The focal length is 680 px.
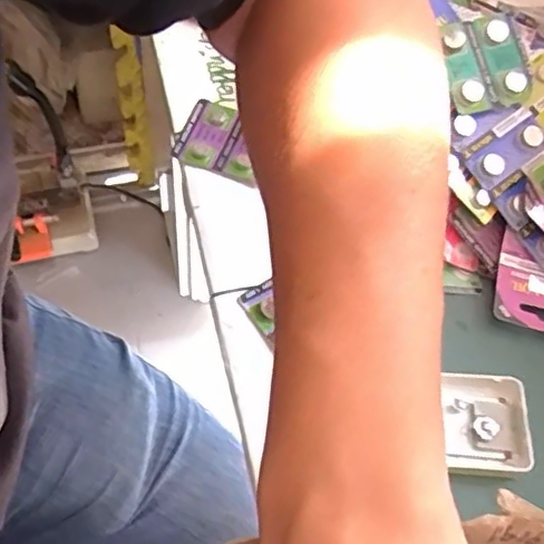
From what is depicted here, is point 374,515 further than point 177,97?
No

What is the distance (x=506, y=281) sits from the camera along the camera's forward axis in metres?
0.356

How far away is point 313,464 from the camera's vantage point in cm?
17.9

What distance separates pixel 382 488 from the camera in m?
0.175

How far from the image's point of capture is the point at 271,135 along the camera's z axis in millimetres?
229

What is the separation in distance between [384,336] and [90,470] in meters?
0.326

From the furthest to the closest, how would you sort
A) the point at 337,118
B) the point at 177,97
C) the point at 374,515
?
the point at 177,97 > the point at 337,118 > the point at 374,515

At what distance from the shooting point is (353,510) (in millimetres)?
174

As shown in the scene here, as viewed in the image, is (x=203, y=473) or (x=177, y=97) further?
(x=203, y=473)

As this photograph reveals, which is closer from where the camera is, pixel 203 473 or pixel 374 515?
pixel 374 515

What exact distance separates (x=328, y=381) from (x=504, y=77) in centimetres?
24.9

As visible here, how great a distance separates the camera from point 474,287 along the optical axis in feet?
1.185

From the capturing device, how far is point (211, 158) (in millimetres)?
393

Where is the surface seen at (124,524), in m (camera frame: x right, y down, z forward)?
(-0.103, 0.175, 0.472)

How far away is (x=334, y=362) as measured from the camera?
0.185m

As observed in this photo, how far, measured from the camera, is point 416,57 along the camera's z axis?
22.4 cm

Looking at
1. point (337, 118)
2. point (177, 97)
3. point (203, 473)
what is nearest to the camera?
point (337, 118)

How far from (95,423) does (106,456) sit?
0.024m

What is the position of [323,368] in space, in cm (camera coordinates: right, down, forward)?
(1.4, 2.6, 18.6)

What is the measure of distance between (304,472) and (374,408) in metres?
0.025

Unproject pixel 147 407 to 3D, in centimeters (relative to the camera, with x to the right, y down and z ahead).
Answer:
(-8.9, 9.7, 48.4)

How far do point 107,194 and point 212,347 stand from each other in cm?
36.0

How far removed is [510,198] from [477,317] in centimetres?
6.4
